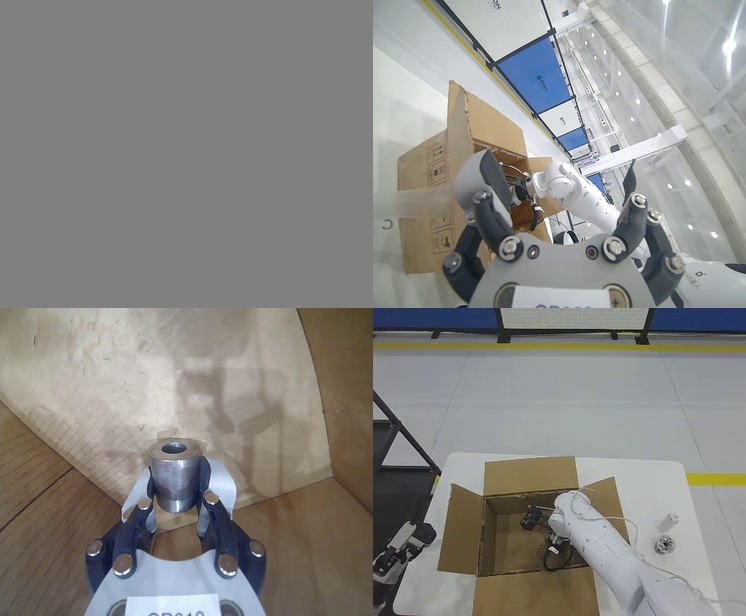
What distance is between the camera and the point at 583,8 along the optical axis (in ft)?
16.864

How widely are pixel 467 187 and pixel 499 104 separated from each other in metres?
2.349

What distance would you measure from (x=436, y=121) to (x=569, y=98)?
3.201 m

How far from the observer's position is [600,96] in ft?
22.335

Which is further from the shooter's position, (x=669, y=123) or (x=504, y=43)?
(x=669, y=123)

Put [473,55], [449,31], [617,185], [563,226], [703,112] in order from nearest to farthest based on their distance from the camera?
[449,31] → [473,55] → [563,226] → [703,112] → [617,185]

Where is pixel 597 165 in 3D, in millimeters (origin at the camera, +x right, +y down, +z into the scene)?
(1436, 461, 5941)

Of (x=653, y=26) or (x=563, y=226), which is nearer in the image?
(x=563, y=226)

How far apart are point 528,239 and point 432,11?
2.455 meters

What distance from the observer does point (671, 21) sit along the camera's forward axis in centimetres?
341.3

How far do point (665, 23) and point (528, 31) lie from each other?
14.115 feet

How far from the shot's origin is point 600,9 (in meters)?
5.326

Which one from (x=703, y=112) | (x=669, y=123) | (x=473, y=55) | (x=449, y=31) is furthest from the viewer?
(x=669, y=123)

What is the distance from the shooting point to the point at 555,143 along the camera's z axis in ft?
15.784

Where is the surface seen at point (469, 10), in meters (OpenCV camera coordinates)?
(-1.139, -1.737, 1.519)

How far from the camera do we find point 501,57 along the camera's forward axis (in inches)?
83.48

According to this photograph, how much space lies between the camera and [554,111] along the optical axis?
11.817ft

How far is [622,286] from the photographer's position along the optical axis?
0.160 feet

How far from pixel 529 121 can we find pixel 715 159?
5.072m

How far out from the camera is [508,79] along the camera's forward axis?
2.480m

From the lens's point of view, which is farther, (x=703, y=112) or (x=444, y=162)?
(x=703, y=112)

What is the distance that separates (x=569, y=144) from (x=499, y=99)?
3352 mm

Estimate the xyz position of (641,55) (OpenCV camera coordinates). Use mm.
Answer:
(2735, -3449, 4685)
